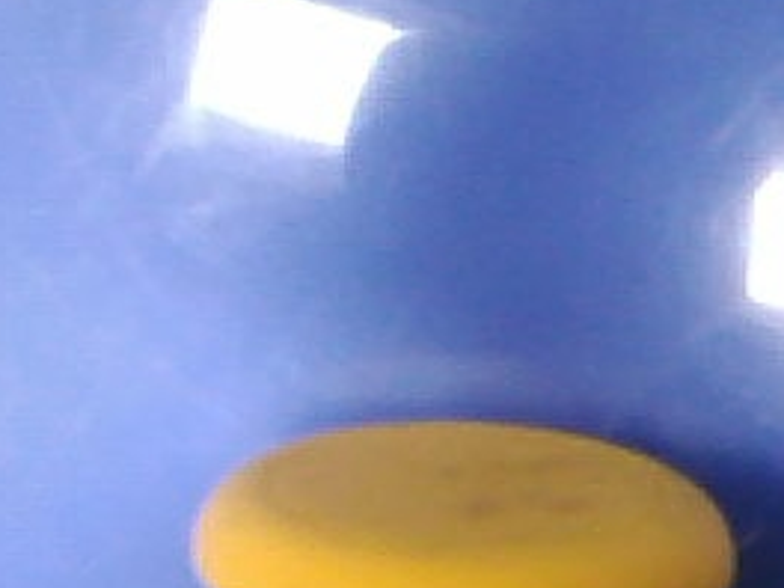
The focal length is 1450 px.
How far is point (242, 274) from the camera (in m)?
0.13
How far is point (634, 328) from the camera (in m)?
0.12
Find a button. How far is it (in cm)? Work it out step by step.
Pixel: (464, 559)
Edge pixels: (203, 579), (735, 579)
Span in the image = 735 - 203 = 532 px
Physical span ≈ 3.9 cm
Depth = focal length · physical span / span in the image = 1450 · 3.9 / 532 = 10.6 cm
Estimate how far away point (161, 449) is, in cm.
13.1
